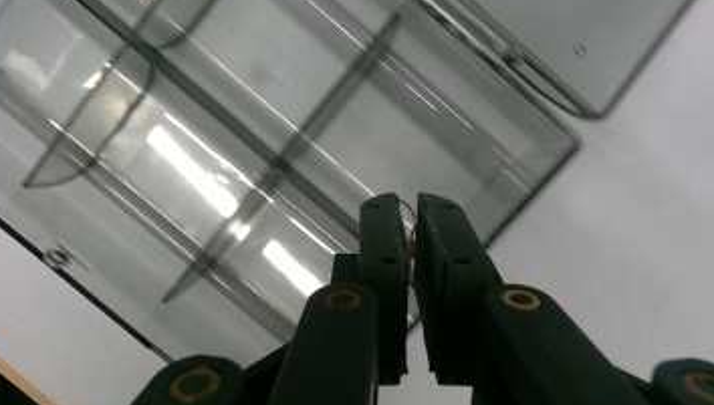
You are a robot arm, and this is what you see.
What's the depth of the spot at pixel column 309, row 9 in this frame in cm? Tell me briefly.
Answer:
Its depth is about 15.7 cm.
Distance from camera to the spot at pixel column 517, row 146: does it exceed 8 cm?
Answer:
Yep
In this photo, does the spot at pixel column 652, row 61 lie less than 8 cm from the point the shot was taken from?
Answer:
Nope
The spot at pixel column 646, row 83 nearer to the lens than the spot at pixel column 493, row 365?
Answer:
Nope
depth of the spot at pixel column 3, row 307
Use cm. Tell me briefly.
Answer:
Its depth is about 18.0 cm.
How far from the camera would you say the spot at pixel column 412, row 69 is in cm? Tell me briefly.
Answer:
Close to 15.7 cm.
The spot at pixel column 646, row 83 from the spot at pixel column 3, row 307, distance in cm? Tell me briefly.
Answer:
Estimated: 26.1 cm.
